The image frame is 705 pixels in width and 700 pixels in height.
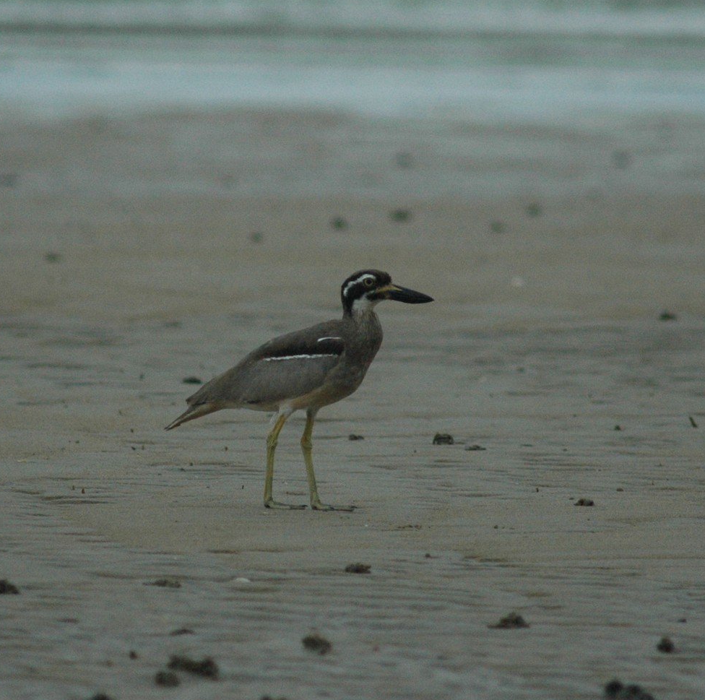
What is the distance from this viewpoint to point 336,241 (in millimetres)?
38818

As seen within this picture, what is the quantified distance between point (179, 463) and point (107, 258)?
51.7ft

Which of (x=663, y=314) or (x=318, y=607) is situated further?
(x=663, y=314)

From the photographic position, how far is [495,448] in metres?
21.4

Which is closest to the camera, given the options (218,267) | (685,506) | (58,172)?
(685,506)

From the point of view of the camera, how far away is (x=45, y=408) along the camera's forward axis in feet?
76.5

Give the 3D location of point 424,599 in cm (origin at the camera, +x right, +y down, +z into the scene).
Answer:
(32, 111, 1529)

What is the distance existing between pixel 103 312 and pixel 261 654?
16936mm

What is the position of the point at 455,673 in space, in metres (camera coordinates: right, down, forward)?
(0.41, 1.27, 13.56)

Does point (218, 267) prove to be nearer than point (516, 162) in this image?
Yes

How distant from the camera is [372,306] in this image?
64.7 feet

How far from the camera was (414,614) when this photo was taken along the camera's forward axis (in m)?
14.9

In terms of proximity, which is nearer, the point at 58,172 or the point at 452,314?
the point at 452,314

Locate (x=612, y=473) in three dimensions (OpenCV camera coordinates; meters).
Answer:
(1.52, 0.72, 20.18)

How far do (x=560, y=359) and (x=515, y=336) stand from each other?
1.86m

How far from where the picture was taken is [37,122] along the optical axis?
202ft

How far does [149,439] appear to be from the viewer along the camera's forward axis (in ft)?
71.2

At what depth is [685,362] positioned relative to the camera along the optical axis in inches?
1072

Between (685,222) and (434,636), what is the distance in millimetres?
28742

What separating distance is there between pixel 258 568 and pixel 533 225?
25694mm

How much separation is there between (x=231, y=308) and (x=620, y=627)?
1687 centimetres

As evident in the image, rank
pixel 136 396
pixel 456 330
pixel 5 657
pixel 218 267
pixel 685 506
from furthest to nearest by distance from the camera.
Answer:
pixel 218 267 > pixel 456 330 > pixel 136 396 > pixel 685 506 > pixel 5 657

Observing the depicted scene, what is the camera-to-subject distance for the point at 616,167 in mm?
53038
